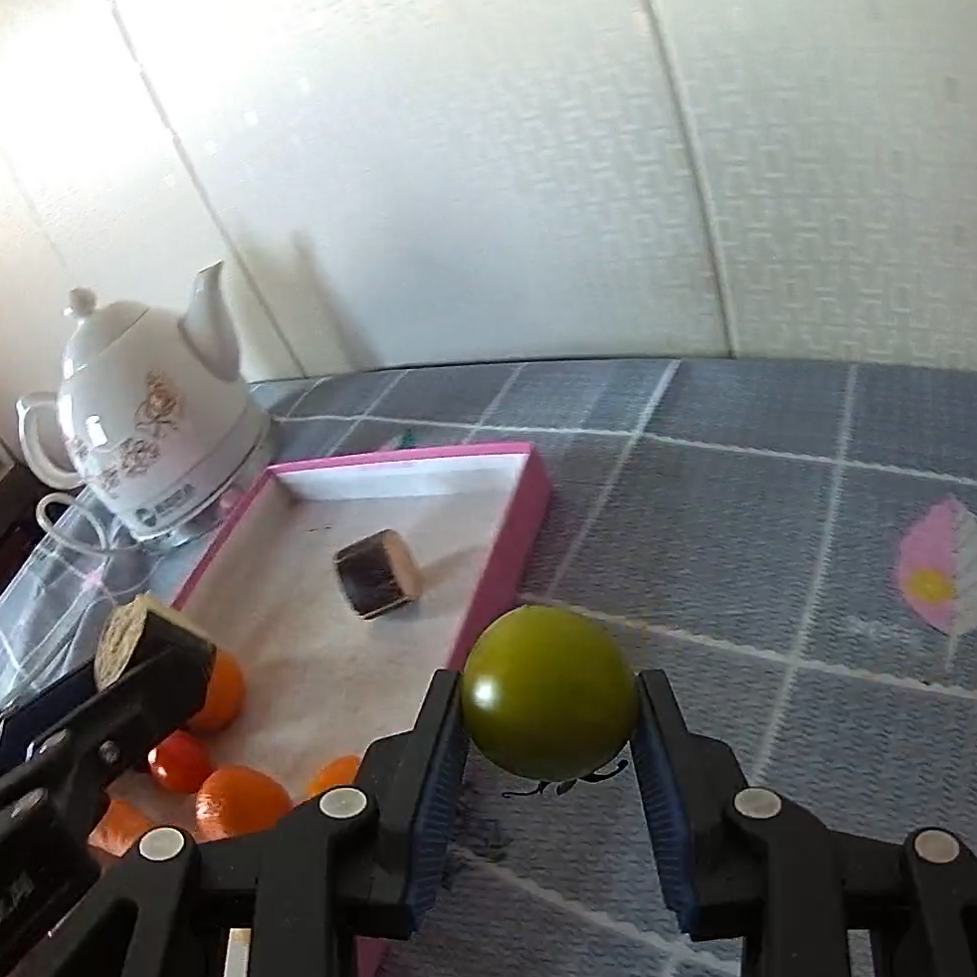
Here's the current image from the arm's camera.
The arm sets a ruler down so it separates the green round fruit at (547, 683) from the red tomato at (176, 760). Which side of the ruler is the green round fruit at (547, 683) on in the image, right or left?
Right
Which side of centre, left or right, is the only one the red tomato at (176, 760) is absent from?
Right
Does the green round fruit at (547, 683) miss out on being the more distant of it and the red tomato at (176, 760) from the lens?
Yes
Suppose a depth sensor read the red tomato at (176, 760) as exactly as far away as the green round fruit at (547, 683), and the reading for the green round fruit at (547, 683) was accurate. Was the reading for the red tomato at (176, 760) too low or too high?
Too low
